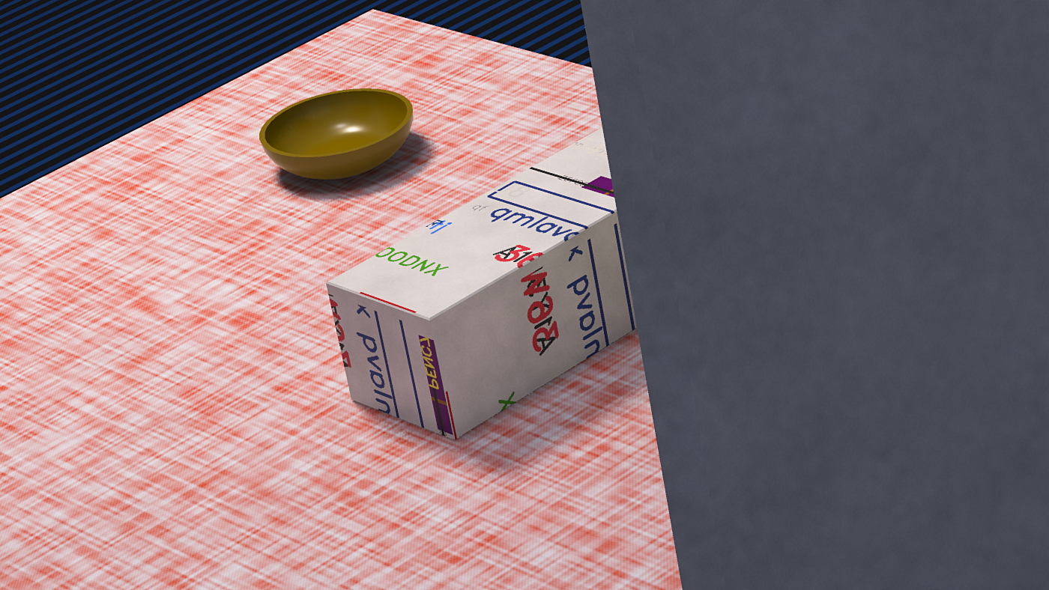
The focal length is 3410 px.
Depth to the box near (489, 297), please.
5.0 feet
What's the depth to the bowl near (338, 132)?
6.1 feet
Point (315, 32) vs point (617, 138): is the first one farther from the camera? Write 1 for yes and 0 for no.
1
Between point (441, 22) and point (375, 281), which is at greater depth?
Point (441, 22)
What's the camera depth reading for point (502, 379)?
5.1 feet
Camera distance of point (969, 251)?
3.6 feet
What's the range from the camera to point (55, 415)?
5.3 feet
